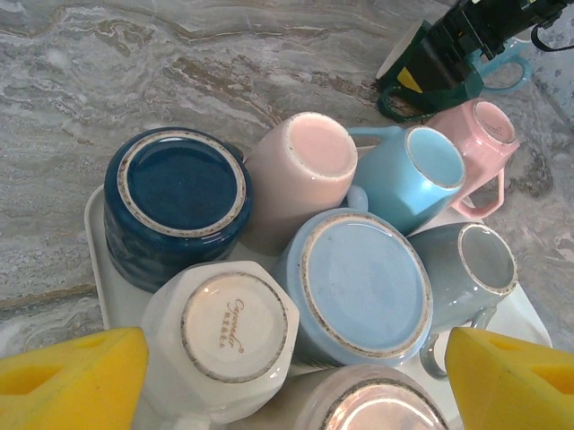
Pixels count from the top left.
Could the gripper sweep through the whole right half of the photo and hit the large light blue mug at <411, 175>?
yes

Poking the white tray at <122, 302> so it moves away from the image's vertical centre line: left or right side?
right

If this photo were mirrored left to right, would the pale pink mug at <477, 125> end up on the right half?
no

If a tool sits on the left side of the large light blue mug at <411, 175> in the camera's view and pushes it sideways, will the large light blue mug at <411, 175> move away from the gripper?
yes

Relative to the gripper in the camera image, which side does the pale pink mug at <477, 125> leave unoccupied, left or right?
left

